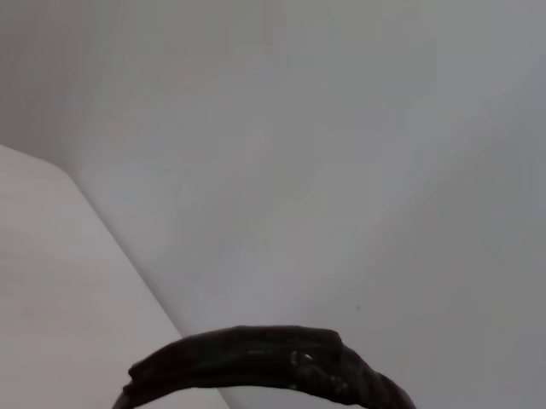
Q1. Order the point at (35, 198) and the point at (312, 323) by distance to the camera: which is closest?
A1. the point at (312, 323)

